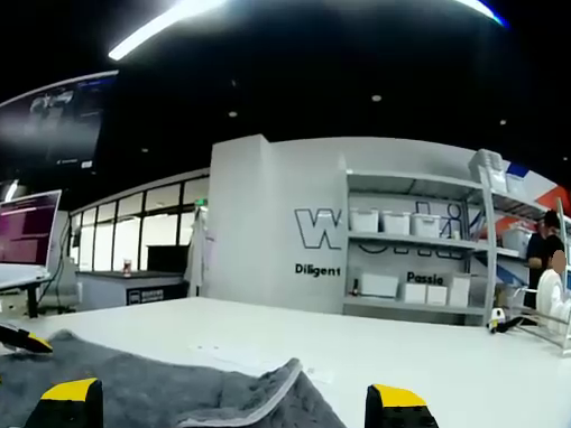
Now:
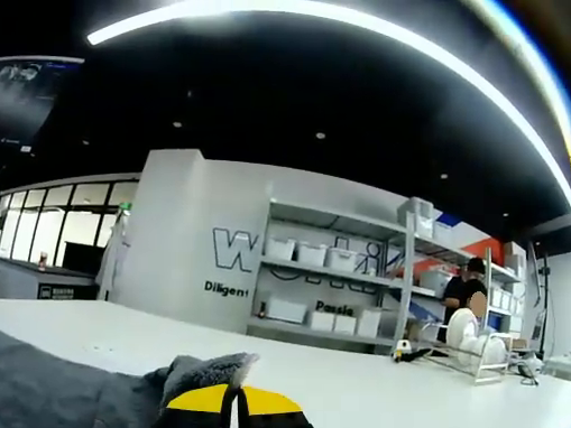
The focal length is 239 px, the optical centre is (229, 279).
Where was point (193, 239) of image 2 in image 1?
[276, 223]
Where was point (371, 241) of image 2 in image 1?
[451, 202]
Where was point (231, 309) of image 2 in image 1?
[325, 290]
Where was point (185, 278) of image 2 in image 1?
[275, 263]
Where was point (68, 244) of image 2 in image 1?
[150, 248]
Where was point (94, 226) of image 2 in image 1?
[174, 227]
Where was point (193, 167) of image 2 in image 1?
[260, 153]
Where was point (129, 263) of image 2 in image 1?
[216, 257]
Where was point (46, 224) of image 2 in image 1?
[124, 233]
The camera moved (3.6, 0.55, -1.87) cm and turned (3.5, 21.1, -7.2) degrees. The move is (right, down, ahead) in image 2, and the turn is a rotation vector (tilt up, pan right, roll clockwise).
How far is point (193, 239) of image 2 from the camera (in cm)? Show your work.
Match in image 1: (276, 223)
Lens distortion: small
Without the rotation = (276, 223) rotated by (-3.5, -21.1, 7.2) degrees = (193, 239)
Disparity in x = 193 - 193 = 0 px, too small to triangulate
Depth ≈ 284.6 cm
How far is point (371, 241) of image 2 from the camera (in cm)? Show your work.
Match in image 1: (451, 202)
Lens distortion: too large to triangulate
Depth ≈ 253.9 cm
